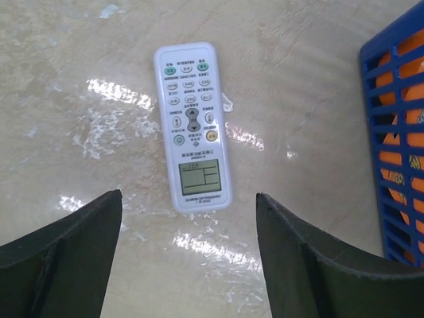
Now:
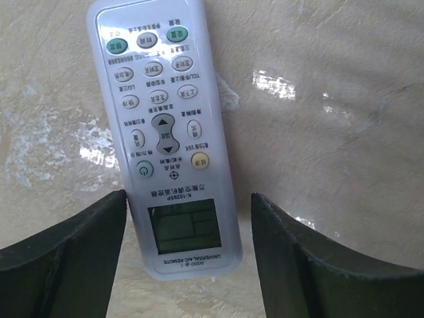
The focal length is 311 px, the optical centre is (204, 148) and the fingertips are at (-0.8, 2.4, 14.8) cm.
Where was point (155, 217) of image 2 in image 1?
[182, 171]
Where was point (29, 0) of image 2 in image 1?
[114, 46]
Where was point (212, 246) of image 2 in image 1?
[216, 190]
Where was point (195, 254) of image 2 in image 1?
[205, 195]
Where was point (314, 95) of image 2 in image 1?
[274, 103]
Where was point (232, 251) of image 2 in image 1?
[227, 193]
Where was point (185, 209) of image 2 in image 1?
[200, 166]
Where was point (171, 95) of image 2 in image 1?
[197, 98]
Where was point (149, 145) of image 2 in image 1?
[183, 126]
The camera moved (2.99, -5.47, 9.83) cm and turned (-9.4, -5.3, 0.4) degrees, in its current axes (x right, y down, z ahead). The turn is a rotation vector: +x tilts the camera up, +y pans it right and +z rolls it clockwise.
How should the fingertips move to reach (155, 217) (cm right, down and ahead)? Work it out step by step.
Same point in image 1: (182, 171)
Lens distortion: small
Without the rotation = (182, 171) rotated by (9.4, 5.3, -0.4) degrees = (211, 120)
Disparity in y = 120 - 217 = -97 px
Pixels from centre = 120 - 148 = -28 px
Depth = (focal length · move down - pixels from centre · move ahead) / disparity = (311 · (-5.47) - (-28) · 9.83) / (-97) = (-1701.17 - (-275.24)) / (-97) = -1425.93 / (-97) = 14.7 cm
Right of the camera = (x - centre x) · depth / focal length = (155 - 204) · 14.7 / 311 = -2.3 cm
Down from the camera = (y - centre y) · depth / focal length = (217 - 148) · 14.7 / 311 = 3.3 cm
Offset = (right, down, depth) - fingertips = (-2.3, 3.3, 14.7) - (-0.8, 2.4, 14.8) = (-1.5, 0.9, -0.1) cm
Between the fingers? yes
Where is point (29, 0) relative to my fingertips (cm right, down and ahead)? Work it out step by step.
Same point in image 1: (114, 46)
Lens distortion: small
Without the rotation = (114, 46) rotated by (9.4, 5.3, -0.4) degrees = (138, -11)
Disparity in x = 138 - 29 = 109 px
Pixels from centre = 138 - 204 = -66 px
Depth = (focal length · move right - pixels from centre · move ahead) / disparity = (311 · 2.99 - (-66) · 9.83) / 109 = (929.89 - (-648.78)) / 109 = 1578.67 / 109 = 14.5 cm
Right of the camera ≈ -8.3 cm
Down from the camera ≈ -7.0 cm
Offset = (right, down, depth) - fingertips = (-8.3, -7.0, 14.5) - (-0.8, 2.4, 14.8) = (-7.5, -9.4, -0.3) cm
Between the fingers? no
